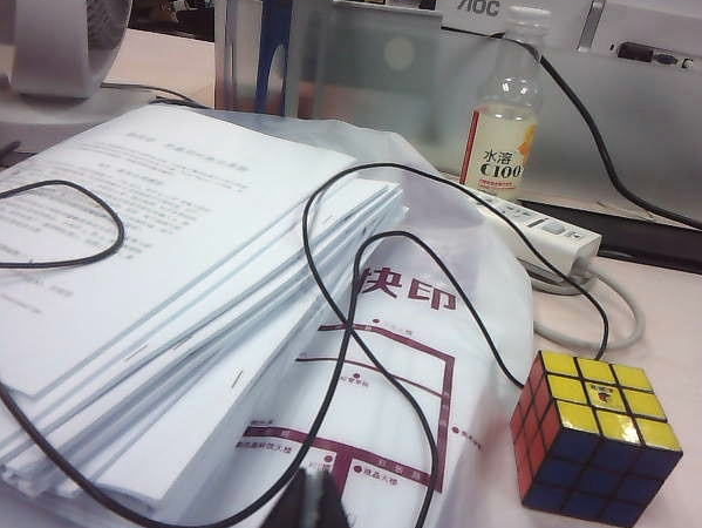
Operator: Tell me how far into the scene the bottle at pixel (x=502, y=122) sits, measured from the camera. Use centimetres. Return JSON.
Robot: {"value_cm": 51.4}
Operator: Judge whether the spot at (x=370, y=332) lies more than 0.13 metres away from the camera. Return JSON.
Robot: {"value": true}
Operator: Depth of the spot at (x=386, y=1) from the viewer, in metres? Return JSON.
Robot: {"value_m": 0.865}
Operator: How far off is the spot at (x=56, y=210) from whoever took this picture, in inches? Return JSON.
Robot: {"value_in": 12.1}
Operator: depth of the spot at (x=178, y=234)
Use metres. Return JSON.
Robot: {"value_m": 0.299}
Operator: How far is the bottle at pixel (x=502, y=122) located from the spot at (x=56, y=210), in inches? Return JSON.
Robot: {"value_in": 15.4}
